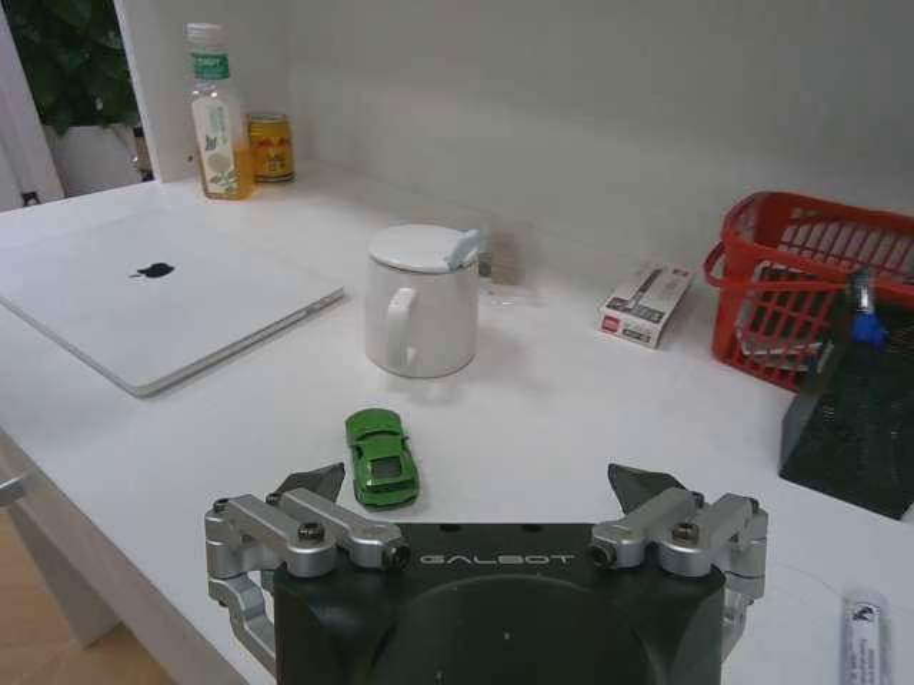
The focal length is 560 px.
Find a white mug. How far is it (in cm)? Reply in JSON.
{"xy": [423, 296], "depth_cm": 39.8}
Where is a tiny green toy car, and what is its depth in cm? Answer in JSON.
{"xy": [386, 477], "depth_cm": 32.4}
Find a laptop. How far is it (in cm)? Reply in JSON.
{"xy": [150, 296], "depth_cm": 49.5}
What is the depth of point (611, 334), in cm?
51.1
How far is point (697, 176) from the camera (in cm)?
57.8
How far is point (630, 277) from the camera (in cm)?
56.7
